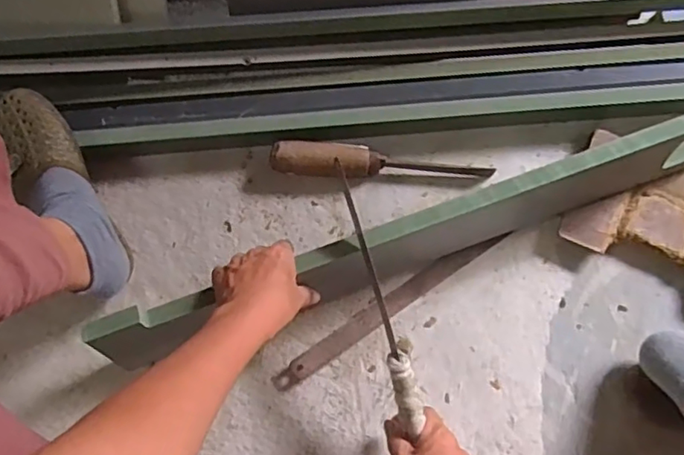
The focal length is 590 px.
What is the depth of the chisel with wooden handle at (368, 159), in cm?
62.0
